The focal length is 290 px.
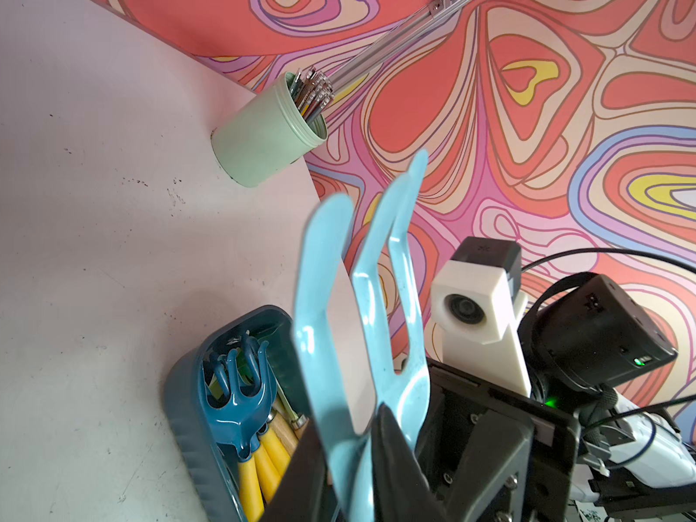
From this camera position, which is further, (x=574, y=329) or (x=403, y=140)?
(x=403, y=140)

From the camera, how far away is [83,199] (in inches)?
11.08

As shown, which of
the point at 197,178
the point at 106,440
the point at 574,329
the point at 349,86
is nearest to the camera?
the point at 574,329

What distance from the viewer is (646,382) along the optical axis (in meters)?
0.597

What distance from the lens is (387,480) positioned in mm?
64

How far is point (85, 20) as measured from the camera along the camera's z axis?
344 mm

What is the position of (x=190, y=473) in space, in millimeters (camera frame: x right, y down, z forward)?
(-151, 190, 283)

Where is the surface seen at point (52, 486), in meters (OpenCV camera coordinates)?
(-0.206, 0.148, 0.207)

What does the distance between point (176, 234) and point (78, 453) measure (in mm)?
213

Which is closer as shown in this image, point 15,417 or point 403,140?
point 15,417

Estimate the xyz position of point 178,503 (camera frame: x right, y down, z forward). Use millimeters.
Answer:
(-154, 206, 269)

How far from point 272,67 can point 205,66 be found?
0.499 ft

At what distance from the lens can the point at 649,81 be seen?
21.27 inches

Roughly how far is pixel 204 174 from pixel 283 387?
0.308 metres

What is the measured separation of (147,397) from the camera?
0.274m

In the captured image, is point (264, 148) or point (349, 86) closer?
point (264, 148)

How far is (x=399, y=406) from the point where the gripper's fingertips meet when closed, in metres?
0.024

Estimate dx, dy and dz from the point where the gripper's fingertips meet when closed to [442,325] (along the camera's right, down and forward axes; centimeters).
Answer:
(5.2, -1.5, 6.7)

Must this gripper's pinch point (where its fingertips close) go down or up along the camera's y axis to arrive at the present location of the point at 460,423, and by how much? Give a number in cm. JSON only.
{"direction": "down", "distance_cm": 4.1}

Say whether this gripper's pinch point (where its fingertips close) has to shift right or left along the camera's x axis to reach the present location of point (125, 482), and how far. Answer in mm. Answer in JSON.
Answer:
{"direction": "left", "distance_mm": 182}

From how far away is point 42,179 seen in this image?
0.259 m

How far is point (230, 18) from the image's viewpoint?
500 millimetres

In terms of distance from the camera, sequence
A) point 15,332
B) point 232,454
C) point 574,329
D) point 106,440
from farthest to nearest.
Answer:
1. point 232,454
2. point 106,440
3. point 15,332
4. point 574,329

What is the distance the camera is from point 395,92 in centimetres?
71.7

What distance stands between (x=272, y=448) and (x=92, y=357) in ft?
0.670

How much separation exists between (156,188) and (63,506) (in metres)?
0.286

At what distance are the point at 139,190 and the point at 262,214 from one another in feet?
0.675
